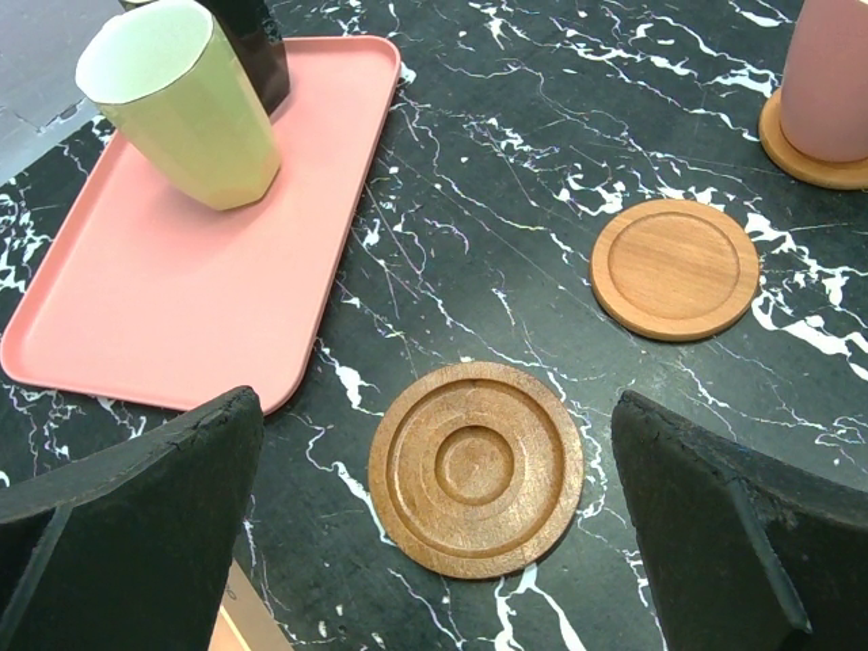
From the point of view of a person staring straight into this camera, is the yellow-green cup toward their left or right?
Right
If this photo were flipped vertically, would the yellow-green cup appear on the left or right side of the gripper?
Left
